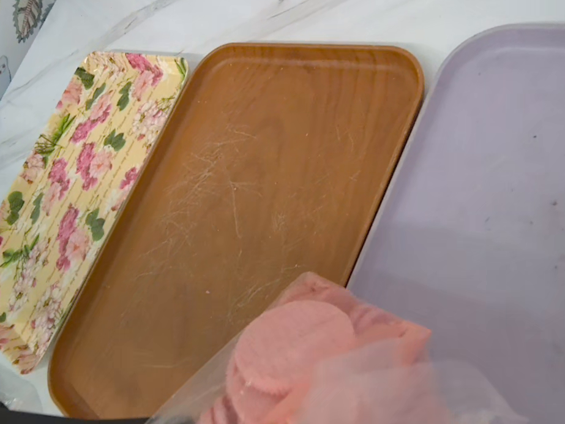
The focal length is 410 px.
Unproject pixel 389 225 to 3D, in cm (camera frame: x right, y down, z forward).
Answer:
(6.1, 0.7, 23.5)

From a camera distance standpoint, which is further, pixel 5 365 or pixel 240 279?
pixel 5 365

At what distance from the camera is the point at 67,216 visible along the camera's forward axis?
421 millimetres

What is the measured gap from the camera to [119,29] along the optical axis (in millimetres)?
532

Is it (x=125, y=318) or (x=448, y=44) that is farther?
(x=125, y=318)

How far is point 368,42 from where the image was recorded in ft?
1.00

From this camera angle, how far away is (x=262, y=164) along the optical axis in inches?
12.18

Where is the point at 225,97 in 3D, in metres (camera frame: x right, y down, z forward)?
(-0.049, -0.092, 0.362)

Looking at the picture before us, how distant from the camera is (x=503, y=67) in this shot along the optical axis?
236mm

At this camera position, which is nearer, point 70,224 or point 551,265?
point 551,265

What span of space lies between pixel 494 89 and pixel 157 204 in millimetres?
266

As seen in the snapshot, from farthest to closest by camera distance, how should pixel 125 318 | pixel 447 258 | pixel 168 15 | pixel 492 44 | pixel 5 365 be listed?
pixel 168 15 → pixel 5 365 → pixel 125 318 → pixel 492 44 → pixel 447 258

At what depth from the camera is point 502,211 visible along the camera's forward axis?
207 mm

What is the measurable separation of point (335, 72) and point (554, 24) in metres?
0.14

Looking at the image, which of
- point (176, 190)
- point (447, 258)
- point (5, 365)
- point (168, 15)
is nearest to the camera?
point (447, 258)

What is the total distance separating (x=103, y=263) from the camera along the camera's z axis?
1.166ft

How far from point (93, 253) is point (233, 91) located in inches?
7.25

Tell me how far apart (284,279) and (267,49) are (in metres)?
0.18

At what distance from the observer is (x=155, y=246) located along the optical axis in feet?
1.11

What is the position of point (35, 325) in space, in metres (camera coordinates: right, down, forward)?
(-0.228, 0.099, 0.384)

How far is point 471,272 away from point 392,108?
0.372 ft

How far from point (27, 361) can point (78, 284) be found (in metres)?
0.07

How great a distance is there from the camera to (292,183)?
0.943ft
